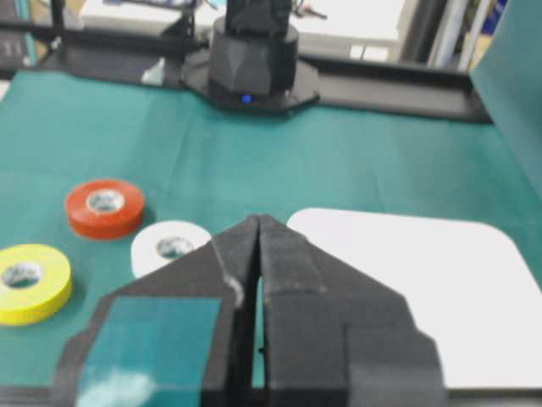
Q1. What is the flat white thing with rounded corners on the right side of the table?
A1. A white board or tray

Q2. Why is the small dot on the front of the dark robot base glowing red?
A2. The dot on the front of the base is blue, not red.

Q3. Length of the straight line joining the spot at (424,280) and the red roll at (105,207) in millimeters? A rough figure will do.
A3. About 321 mm.

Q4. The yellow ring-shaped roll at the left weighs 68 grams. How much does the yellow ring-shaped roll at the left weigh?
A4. It weighs 68 grams.

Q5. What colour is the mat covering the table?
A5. Teal green

